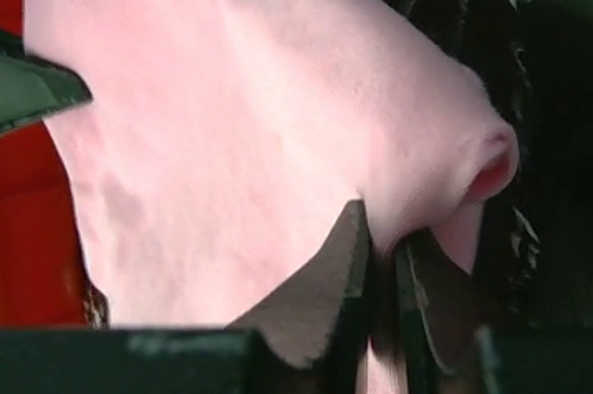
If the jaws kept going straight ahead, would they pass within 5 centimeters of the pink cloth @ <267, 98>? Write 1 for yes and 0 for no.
1
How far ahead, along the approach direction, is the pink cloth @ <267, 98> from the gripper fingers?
4.0 centimeters
